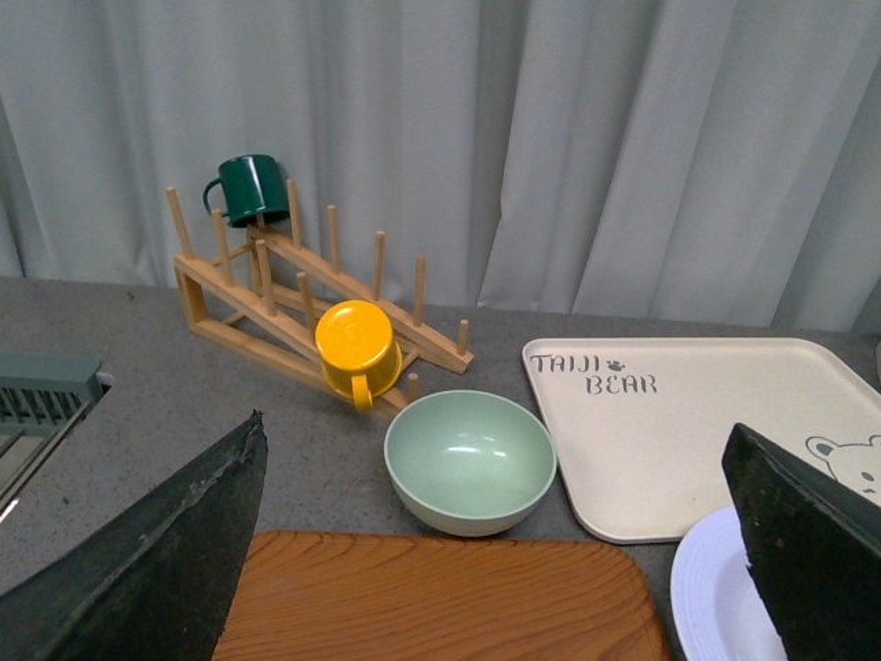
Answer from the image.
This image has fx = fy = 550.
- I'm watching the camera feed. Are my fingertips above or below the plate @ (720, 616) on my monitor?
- In the frame, the fingertips are above the plate @ (720, 616).
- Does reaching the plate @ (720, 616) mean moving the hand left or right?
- Easy: right.
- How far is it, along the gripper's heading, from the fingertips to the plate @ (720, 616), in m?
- Around 0.143 meters forward.
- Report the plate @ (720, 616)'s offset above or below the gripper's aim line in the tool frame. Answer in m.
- It's 0.275 meters down in the gripper's frame.
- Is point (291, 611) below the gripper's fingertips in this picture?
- Yes.
